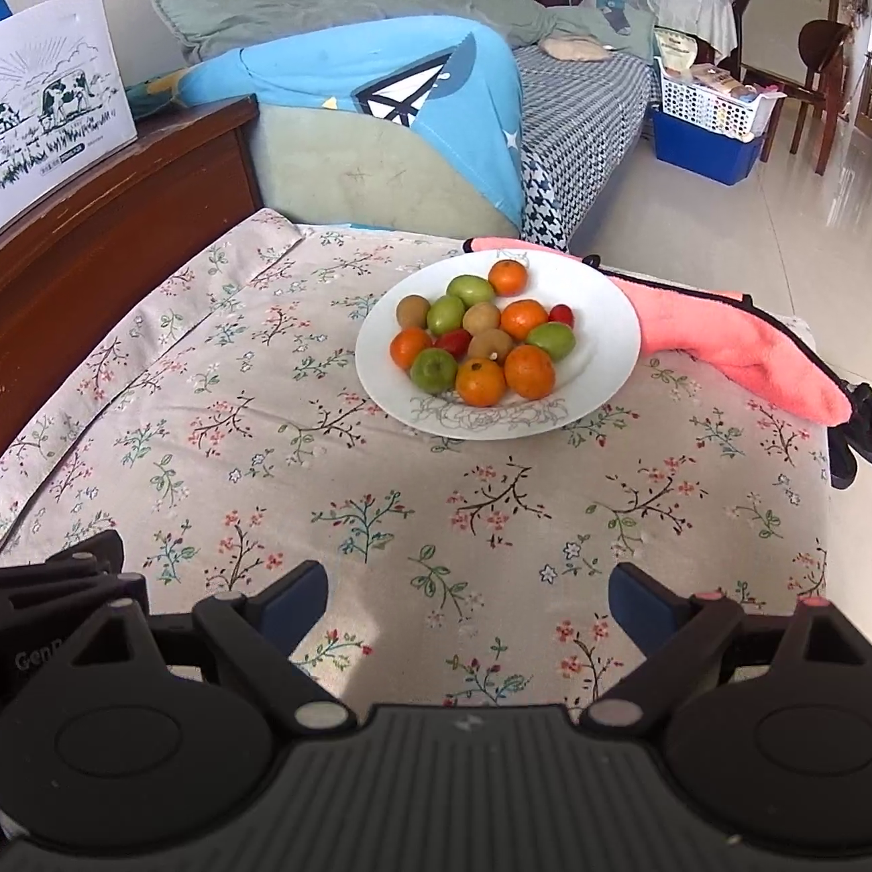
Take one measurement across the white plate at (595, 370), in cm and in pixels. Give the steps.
Actual size ~ 20.7 cm
Edges: (356, 344), (639, 344)
Apparent size = 639 - 356 = 283 px
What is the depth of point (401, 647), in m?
0.235
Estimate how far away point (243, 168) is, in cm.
48.3
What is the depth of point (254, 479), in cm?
30.4
